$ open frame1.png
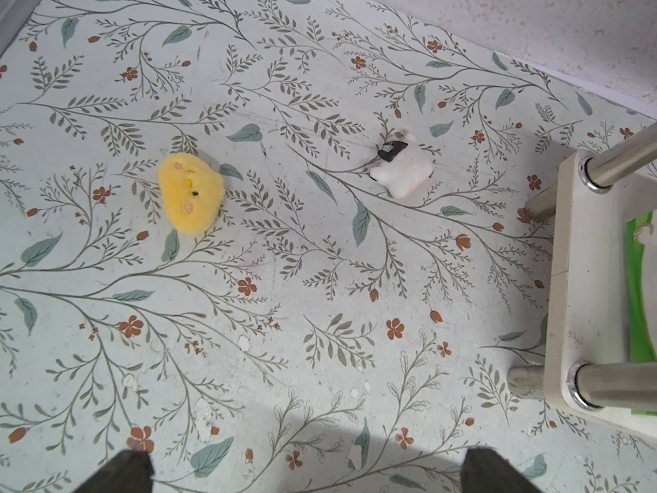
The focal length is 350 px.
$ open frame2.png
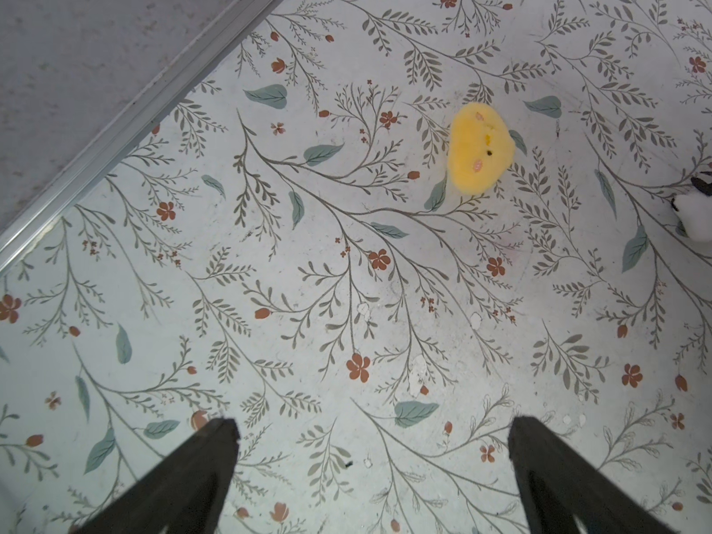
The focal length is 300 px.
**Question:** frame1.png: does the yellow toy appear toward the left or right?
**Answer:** Left

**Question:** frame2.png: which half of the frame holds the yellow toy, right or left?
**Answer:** Right

